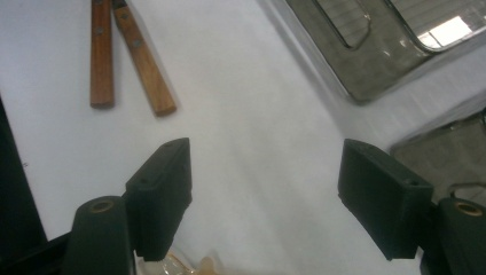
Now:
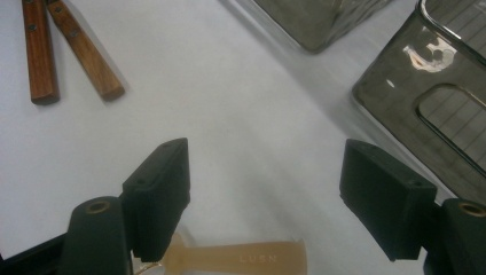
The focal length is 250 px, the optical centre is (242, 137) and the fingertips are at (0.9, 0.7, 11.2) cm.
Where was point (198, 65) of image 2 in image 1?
[248, 96]
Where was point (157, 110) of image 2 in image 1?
[204, 134]
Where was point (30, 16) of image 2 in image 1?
[97, 19]
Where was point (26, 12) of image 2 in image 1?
[95, 13]
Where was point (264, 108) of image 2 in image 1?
[304, 151]
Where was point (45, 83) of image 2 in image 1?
[104, 89]
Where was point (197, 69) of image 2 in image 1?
[247, 99]
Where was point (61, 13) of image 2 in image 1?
[126, 20]
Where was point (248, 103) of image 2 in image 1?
[290, 143]
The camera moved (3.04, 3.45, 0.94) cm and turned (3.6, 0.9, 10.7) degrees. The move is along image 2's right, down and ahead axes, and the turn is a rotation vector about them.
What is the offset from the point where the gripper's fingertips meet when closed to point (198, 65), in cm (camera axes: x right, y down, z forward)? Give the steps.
In image 1: (248, 96)
Lens distortion: small
Corrected for the turn = (248, 96) rotated by (-3.6, -0.9, -10.7) degrees = (238, 112)
Parallax in y = 112 − 65 = 47 px
Pixels from centre = 112 − 137 = -25 px
Depth = (focal length × move down − pixels from centre × move ahead) / parallax = (250 × 3.45 − (-25) × 0.94) / 47 = (862.5 − (-23.5)) / 47 = 886 / 47 = 18.9 cm
Right of the camera = (x − centre x) × depth / focal length = (198 − 242) × 18.9 / 250 = -3.3 cm
Down from the camera = (y − centre y) × depth / focal length = (65 − 137) × 18.9 / 250 = -5.4 cm
Offset = (right, down, depth) − fingertips = (-3.3, -5.4, 18.9) − (0.9, 0.7, 11.2) = (-4.2, -6.1, 7.7) cm
If I closed now, would that point be between the fingertips? no
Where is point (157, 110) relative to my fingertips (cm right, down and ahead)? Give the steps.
In image 1: (204, 134)
Lens distortion: small
Corrected for the turn = (204, 134) rotated by (-3.6, -0.9, -10.7) degrees = (201, 157)
Parallax in y = 157 − 110 = 47 px
Pixels from centre = 157 − 137 = 20 px
Depth = (focal length × move down − pixels from centre × move ahead) / parallax = (250 × 3.45 − 20 × 0.94) / 47 = (862.5 − 18.8) / 47 = 843.7 / 47 = 18.0 cm
Right of the camera = (x − centre x) × depth / focal length = (157 − 242) × 18.0 / 250 = -6.1 cm
Down from the camera = (y − centre y) × depth / focal length = (110 − 137) × 18.0 / 250 = -1.9 cm
Offset = (right, down, depth) − fingertips = (-6.1, -1.9, 18.0) − (0.9, 0.7, 11.2) = (-7.0, -2.6, 6.8) cm
If I closed now, would that point be between the fingertips? no
